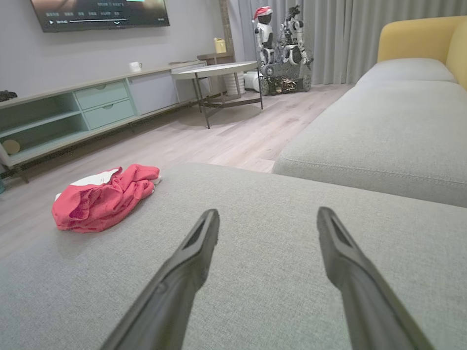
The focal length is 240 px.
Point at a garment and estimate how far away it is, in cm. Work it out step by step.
Pixel: (96, 199)
Edge pixels: (54, 219), (160, 178)
Size in pixels = √((160 − 54)² + (219 − 178)²) = 114 px
Real size ≈ 20.2 cm
Depth = focal length × real size ÷ size in pixels = 240 × 20.2 ÷ 114 = 42.5 cm
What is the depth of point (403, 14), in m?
2.78
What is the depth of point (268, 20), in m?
3.28
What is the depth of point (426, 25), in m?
2.08
